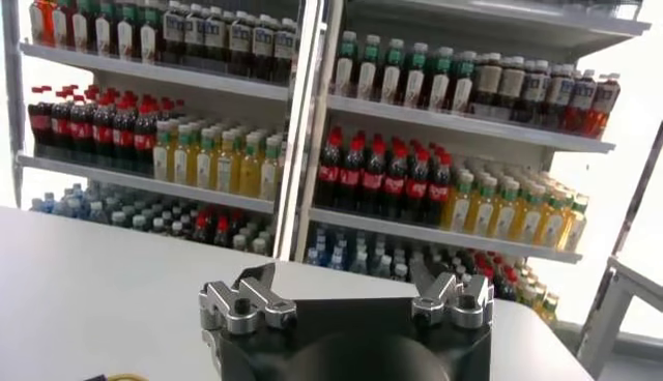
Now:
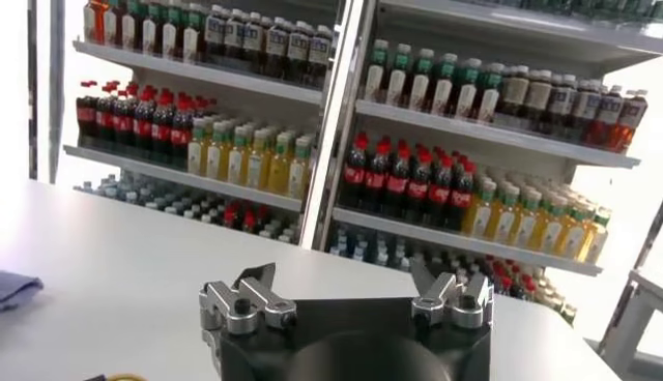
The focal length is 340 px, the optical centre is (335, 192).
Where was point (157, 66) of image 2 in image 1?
[115, 68]
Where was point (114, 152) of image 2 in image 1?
[74, 161]
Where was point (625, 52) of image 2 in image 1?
[596, 35]
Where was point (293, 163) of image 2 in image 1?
[265, 163]
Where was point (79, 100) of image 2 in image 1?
[31, 108]
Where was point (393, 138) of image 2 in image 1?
[368, 133]
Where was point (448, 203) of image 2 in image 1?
[425, 197]
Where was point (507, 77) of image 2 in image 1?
[479, 65]
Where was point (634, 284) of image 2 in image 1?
[613, 270]
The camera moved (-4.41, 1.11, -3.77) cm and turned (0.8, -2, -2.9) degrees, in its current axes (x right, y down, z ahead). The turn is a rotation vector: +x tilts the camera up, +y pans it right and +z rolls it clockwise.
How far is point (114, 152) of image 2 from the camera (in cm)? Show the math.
In image 1: (74, 161)
Lens distortion: small
Without the rotation = (74, 161) rotated by (-0.8, 2, 2.9) degrees = (94, 154)
Shift in x = 94 - 114 = -20 px
Pixels from centre = 94 - 335 = -241 px
Depth = (focal length × move right - pixels from centre × move ahead) / shift = (340 × (-4.41) - (-241) × (-3.77)) / (-20) = (-1499.4 - 908.57) / (-20) = -2407.97 / (-20) = 120.4 cm
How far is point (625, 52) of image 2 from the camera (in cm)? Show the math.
In image 1: (596, 35)
Lens distortion: small
Without the rotation = (596, 35) rotated by (-0.8, 2, 2.9) degrees = (621, 50)
Shift in x = 621 - 625 = -4 px, too small to triangulate
Depth ≈ 104.7 cm
